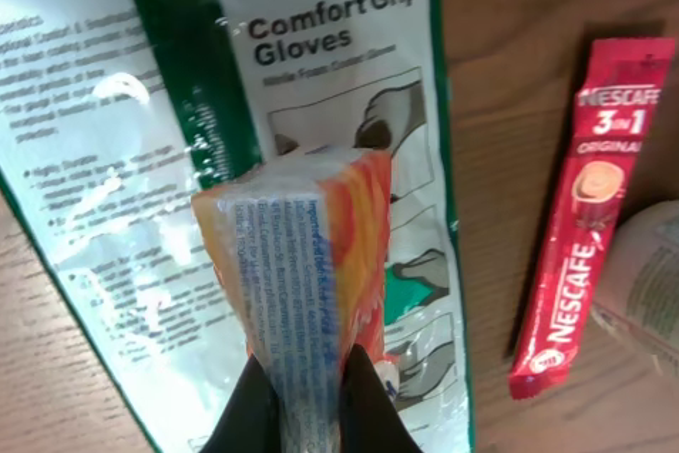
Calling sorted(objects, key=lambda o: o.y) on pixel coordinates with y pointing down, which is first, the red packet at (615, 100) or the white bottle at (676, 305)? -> The red packet.
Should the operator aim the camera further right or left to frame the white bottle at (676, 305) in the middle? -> Right.
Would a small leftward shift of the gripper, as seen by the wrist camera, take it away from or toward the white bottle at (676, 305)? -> Away from.
